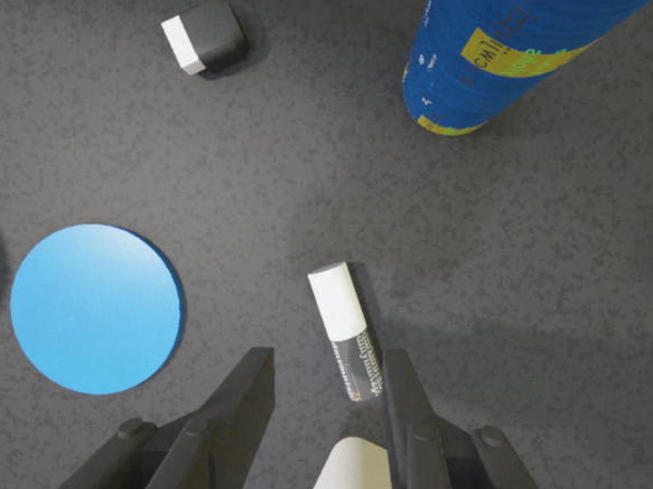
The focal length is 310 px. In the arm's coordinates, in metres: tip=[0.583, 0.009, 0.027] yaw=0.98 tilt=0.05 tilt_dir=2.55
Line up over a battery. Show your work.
Battery: pixel (347, 331)
Going straight down, the gripper lands at: (336, 333)
Gap right in the picture: about 0.005 m
Gap up in the picture: about 0.001 m
Picture right, in the arm's axes = (cos(yaw), sin(yaw)) = (cos(0.98), sin(0.98)) = (0.557, 0.830)
Picture up, in the arm's axes = (-sin(yaw), cos(yaw)) = (-0.830, 0.557)
Move = gap right * picture right + gap up * picture up = 0.005 * (0.557, 0.830) + 0.001 * (-0.830, 0.557) = (0.002, 0.005) m
Target = tip + move = (0.583, 0.009) + (0.002, 0.005) = (0.585, 0.014) m
Length of the move = sqrt(0.002^2 + 0.005^2) = 0.005 m
Lined up before moving (within 0.02 m)? 0.005 < 0.02, so yes
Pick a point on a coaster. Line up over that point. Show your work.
Coaster: pixel (97, 308)
Going straight down, the gripper lands at: (336, 333)
Gap right in the picture: about -0.138 m
Gap up in the picture: about 0.006 m
Picture right, in the arm's axes = (cos(yaw), sin(yaw)) = (cos(0.98), sin(0.98)) = (0.557, 0.830)
Picture up, in the arm's axes = (-sin(yaw), cos(yaw)) = (-0.830, 0.557)
Move = gap right * picture right + gap up * picture up = -0.138 * (0.557, 0.830) + 0.006 * (-0.830, 0.557) = (-0.082, -0.111) m
Target = tip + move = (0.583, 0.009) + (-0.082, -0.111) = (0.501, -0.102) m
Length of the move = sqrt((-0.082)^2 + (-0.111)^2) = 0.138 m
Lined up before moving (within 0.02 m)? 0.138 >= 0.02, so no
